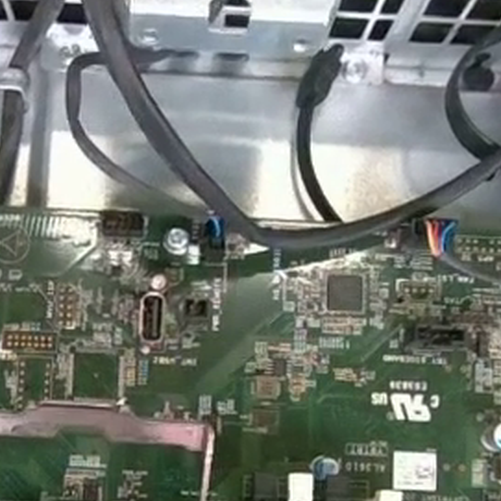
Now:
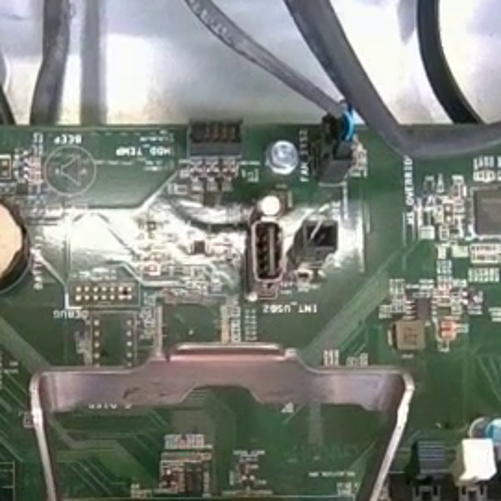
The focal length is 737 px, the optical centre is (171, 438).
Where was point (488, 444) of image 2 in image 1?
[310, 478]
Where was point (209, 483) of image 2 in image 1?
[102, 494]
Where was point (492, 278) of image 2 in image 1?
[338, 345]
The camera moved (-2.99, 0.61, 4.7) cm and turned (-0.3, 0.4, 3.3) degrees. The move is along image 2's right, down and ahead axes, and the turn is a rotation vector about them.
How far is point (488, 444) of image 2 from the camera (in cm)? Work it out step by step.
Same point in image 1: (310, 478)
Lens distortion: small
Without the rotation = (310, 478) rotated by (0.3, -0.4, -3.3) degrees = (307, 466)
Disparity in x = 307 - 488 = -181 px
Pixels from centre = 307 - 171 = 136 px
Depth = (focal length × move right - pixels from centre × move ahead) / disparity = (737 × (-2.99) - 136 × 4.7) / (-181) = (-2203.63 - 639.2) / (-181) = -2842.83 / (-181) = 15.7 cm
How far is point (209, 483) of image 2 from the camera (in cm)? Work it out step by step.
Same point in image 1: (102, 494)
Lens distortion: small
Without the rotation = (102, 494) rotated by (0.3, -0.4, -3.3) degrees = (100, 494)
Disparity in x = 100 - 209 = -109 px
Pixels from centre = 100 - 171 = -71 px
Depth = (focal length × move right - pixels from centre × move ahead) / disparity = (737 × (-2.99) - (-71) × 4.7) / (-109) = (-2203.63 - (-333.7)) / (-109) = -1869.93 / (-109) = 17.2 cm
